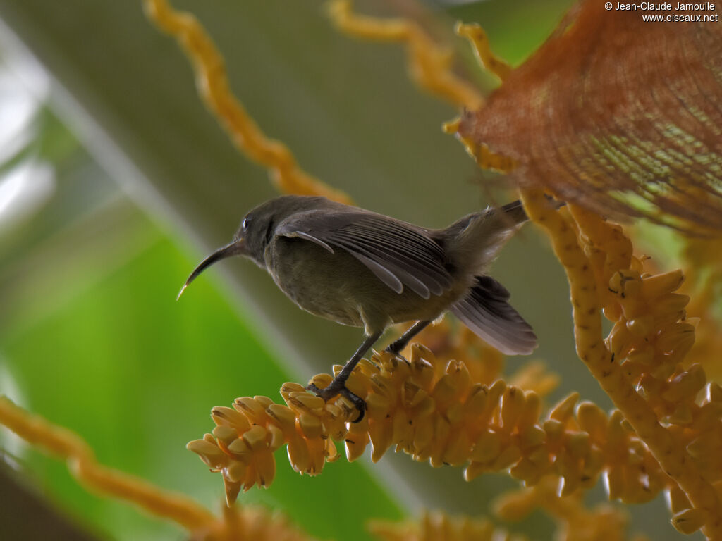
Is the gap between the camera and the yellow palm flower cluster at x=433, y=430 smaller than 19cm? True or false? False.
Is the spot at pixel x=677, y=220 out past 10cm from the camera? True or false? True.
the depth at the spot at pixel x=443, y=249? 40.2cm.
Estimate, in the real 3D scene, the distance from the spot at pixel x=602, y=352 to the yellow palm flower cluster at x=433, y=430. 4.4cm.
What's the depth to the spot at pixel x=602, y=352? 30.6cm.
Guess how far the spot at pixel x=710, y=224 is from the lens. 27.2cm.
